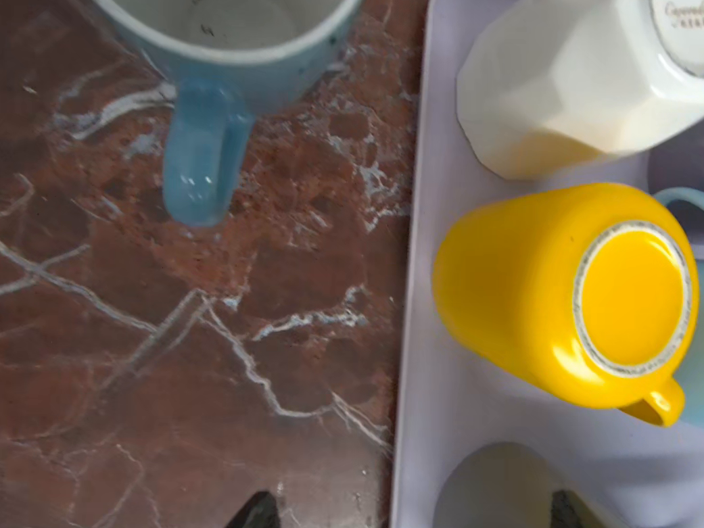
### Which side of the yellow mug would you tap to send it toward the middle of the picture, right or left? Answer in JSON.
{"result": "right"}

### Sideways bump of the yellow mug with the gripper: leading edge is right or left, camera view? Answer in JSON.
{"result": "right"}

